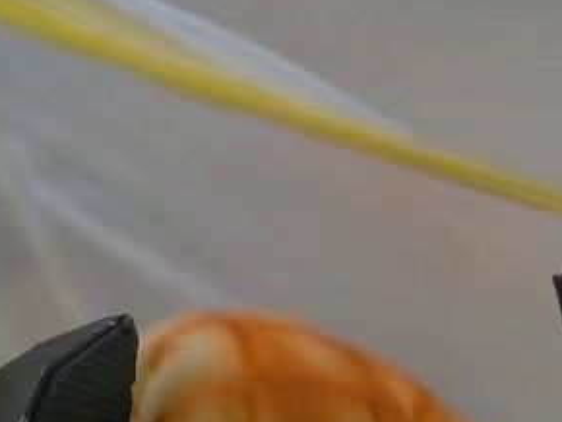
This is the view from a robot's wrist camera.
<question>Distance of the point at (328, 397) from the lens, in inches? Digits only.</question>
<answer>3.7</answer>
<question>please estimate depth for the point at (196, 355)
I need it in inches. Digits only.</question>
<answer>3.8</answer>
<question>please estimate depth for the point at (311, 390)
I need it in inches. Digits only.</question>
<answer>3.7</answer>
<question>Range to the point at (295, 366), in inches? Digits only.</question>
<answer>3.8</answer>
